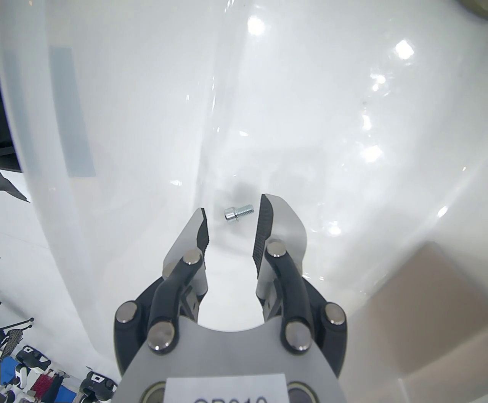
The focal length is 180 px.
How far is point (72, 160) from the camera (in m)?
0.152
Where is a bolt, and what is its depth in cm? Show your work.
Pixel: (238, 214)
Endpoints: (224, 216), (253, 208)
Span in the image = sqrt((253 - 224)^2 + (216 - 208)^2) = 30 px
Actual span ≈ 2.4 cm
Depth = focal length * actual span / span in the image = 180 * 2.4 / 30 = 14.4 cm
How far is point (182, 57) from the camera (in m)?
0.106
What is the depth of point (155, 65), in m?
0.110
